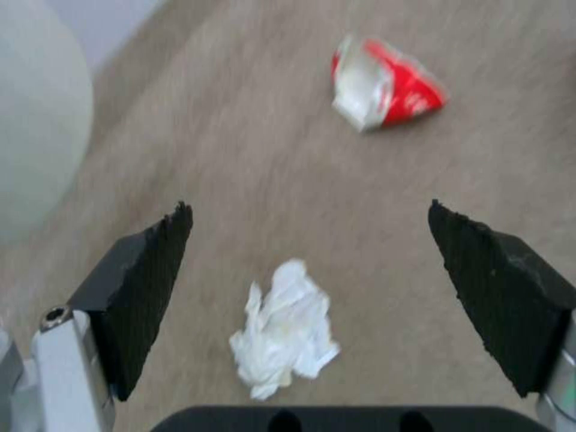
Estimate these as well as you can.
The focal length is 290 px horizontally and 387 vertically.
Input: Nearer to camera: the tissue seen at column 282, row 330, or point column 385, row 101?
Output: the tissue seen at column 282, row 330
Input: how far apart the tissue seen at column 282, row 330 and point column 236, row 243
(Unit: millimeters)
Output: about 119 mm
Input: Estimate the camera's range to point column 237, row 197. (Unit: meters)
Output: about 0.417 m
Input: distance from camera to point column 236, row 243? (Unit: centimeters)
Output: about 38.6 cm
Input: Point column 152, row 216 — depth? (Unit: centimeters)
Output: about 44.1 cm
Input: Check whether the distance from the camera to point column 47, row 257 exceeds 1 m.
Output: nope
